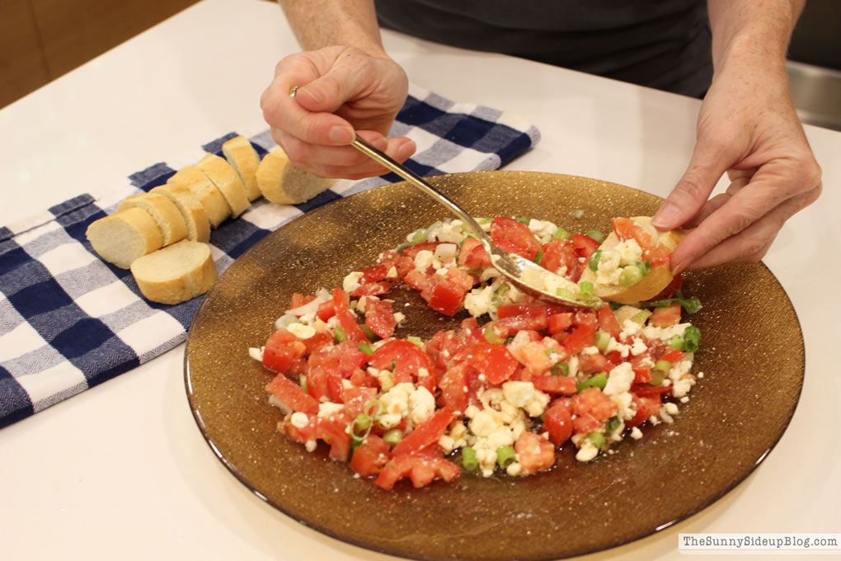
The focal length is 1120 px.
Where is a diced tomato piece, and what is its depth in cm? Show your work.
Pixel: (415, 470)
Edges: (377, 476), (458, 467)
Size in pixels = √((458 − 377)² + (476 − 467)²) = 81 px
Actual size ≈ 3.8 cm
Depth = focal length × actual size ÷ size in pixels = 1120 × 3.8 ÷ 81 = 52.5 cm
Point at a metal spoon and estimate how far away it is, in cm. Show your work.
Pixel: (499, 257)
Edges: (355, 138), (599, 306)
Size in pixels = √((599 − 355)² + (306 − 138)²) = 296 px
Actual size ≈ 16.0 cm
Depth = focal length × actual size ÷ size in pixels = 1120 × 16.0 ÷ 296 = 60.5 cm
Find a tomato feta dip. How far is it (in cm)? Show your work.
Pixel: (474, 361)
Edges: (269, 382), (697, 341)
Size in pixels = √((697 − 269)² + (382 − 341)²) = 430 px
Actual size ≈ 21.6 cm
Depth = focal length × actual size ÷ size in pixels = 1120 × 21.6 ÷ 430 = 56.3 cm
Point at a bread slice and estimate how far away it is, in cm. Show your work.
Pixel: (646, 280)
Edges: (602, 299), (679, 228)
Size in pixels = √((679 − 602)² + (299 − 228)²) = 105 px
Actual size ≈ 5.5 cm
Depth = focal length × actual size ÷ size in pixels = 1120 × 5.5 ÷ 105 = 58.7 cm
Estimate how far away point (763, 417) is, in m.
0.530
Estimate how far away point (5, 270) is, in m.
0.678
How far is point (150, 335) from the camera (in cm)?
62.9
